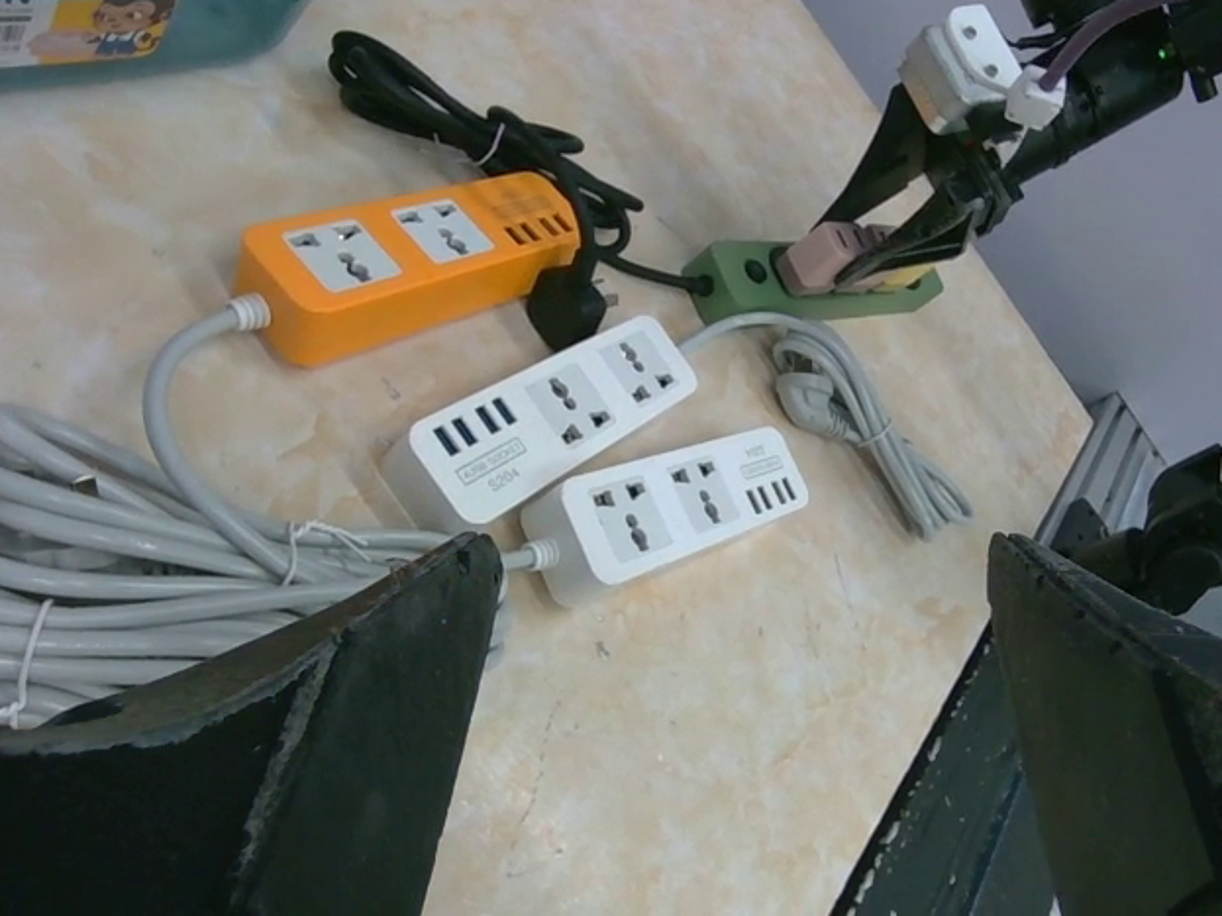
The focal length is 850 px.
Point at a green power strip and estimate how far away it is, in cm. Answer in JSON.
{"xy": [734, 263], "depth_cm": 50.8}
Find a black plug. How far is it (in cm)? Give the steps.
Position in the image: (567, 306)
Edges: (545, 272), (583, 338)
Size in pixels = sqrt((583 - 545)**2 + (338 - 272)**2) = 76 px
Actual size ~ 3.7 cm
Distance = focal length * actual size / size in pixels = 850 * 3.7 / 76 = 41.4 cm
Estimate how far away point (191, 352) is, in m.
0.315
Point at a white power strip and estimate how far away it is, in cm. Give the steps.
Position in the image: (636, 514)
Edges: (643, 459), (685, 556)
Size in pixels = sqrt((685 - 643)**2 + (556 - 459)**2) = 106 px
Actual size ~ 4.8 cm
Distance = focal length * actual size / size in pixels = 850 * 4.8 / 106 = 38.5 cm
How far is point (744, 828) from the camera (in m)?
0.383
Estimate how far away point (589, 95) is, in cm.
53.3
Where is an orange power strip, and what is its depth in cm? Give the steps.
Position in the image: (375, 269)
Edges: (393, 198), (422, 329)
Size in pixels = sqrt((422 - 393)**2 + (329 - 198)**2) = 134 px
Actual size ~ 5.6 cm
Distance = focal length * actual size / size in pixels = 850 * 5.6 / 134 = 35.5 cm
